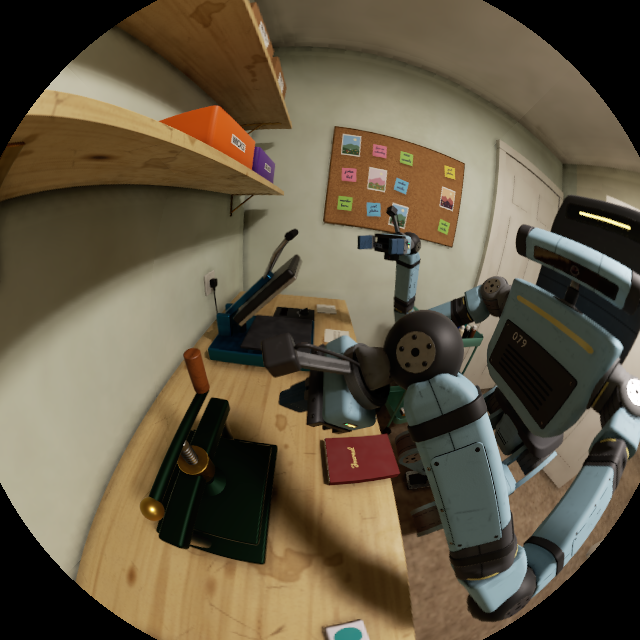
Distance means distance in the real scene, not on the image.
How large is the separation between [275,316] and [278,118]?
34.09 inches

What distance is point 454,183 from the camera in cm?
92.9

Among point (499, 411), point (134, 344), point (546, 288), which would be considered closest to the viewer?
point (134, 344)

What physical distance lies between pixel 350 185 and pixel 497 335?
96.9 cm

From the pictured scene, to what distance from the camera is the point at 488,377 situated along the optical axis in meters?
1.632

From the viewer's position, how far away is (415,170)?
917 mm

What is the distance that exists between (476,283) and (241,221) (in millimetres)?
1540

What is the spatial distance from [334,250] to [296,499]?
3.688ft

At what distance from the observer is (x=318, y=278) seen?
1.234 meters

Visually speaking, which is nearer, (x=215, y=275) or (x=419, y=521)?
(x=419, y=521)

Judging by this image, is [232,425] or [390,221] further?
[390,221]

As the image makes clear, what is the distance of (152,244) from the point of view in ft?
1.335

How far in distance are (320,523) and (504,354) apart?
0.612 m

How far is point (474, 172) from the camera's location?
2.903 ft

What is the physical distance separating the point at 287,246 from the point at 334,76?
1109 millimetres

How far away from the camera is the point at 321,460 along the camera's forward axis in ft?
1.299

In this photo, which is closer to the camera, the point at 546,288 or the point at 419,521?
the point at 546,288

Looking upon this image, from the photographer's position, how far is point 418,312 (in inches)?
6.79

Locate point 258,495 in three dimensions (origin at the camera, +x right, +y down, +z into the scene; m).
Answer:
(-0.096, 0.274, 0.250)

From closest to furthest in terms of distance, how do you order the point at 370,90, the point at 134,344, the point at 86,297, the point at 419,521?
1. the point at 86,297
2. the point at 134,344
3. the point at 419,521
4. the point at 370,90

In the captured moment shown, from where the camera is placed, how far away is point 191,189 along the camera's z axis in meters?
0.514

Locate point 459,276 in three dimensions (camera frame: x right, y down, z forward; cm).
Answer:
(93.0, -29.0, 121.5)

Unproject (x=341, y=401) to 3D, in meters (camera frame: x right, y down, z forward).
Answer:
(0.019, 0.073, 0.184)
